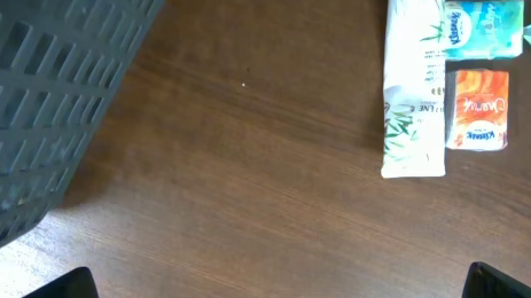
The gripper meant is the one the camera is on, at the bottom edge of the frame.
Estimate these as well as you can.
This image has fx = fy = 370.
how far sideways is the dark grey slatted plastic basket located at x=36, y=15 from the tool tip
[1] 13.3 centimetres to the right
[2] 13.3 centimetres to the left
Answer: 2
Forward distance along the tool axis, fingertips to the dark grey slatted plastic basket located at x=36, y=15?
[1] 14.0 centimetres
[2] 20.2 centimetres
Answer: 1
